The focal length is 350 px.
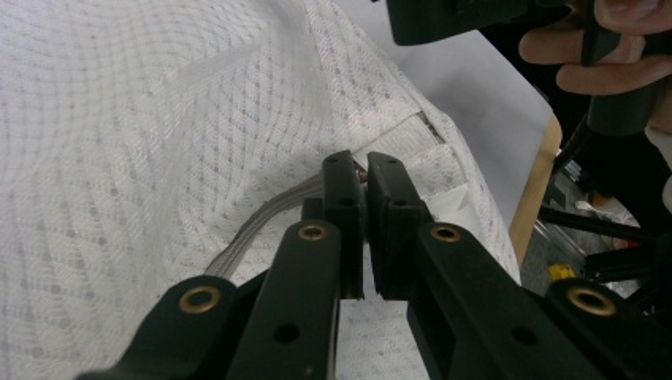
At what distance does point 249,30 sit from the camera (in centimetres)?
16.8

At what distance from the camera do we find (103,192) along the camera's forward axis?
12.4cm

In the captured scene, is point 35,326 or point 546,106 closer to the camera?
point 35,326

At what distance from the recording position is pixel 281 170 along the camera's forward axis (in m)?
0.142

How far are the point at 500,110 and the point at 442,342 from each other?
0.803ft

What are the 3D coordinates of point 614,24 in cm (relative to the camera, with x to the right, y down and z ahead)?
(9.9, -5.9, 12.2)

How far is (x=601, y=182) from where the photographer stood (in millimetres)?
1277

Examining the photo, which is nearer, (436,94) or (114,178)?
(114,178)

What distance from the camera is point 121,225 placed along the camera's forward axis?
0.124 metres

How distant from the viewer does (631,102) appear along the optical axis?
16.2 centimetres

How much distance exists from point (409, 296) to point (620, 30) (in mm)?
124

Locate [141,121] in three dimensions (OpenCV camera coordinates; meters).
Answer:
(-0.078, -0.028, 0.137)

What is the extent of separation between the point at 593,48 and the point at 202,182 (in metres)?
0.162

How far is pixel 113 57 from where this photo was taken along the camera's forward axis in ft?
0.490

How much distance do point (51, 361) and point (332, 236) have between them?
0.101 m

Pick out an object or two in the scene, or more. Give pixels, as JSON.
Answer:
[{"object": "grey zip band", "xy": [262, 227]}]

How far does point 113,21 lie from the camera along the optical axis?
0.157m

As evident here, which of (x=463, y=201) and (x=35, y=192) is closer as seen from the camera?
(x=35, y=192)
